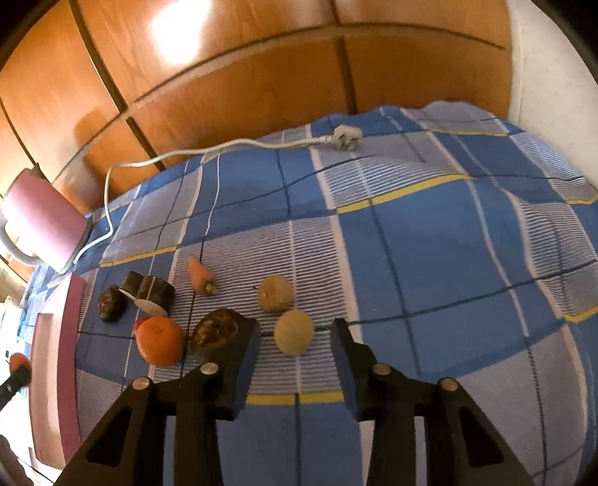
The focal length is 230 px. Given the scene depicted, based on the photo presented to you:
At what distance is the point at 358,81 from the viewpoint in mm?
309

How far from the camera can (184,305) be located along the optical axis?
0.618 feet

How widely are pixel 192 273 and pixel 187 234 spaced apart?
0.07 metres

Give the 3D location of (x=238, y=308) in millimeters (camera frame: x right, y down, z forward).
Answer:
(-47, 51, 174)

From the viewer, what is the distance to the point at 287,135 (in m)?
0.34

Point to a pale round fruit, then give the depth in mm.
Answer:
(293, 331), 133 mm

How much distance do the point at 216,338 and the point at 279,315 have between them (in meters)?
0.05

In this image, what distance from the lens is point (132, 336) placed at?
17.6cm

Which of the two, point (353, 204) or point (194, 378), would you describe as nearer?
point (194, 378)

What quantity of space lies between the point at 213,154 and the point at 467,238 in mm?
345

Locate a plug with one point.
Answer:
(347, 137)

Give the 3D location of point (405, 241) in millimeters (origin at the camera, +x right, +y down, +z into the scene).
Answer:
(86, -2, 175)

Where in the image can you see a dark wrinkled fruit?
(215,333)

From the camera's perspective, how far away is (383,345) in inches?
5.11

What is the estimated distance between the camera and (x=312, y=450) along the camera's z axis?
3.77 inches

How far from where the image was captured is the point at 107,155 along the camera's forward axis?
348 mm

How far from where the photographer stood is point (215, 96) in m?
0.31

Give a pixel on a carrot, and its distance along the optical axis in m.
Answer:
[200, 278], 0.181 m

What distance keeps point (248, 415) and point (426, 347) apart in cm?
12.3

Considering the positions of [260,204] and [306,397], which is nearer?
[306,397]

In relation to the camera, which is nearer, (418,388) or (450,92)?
(418,388)
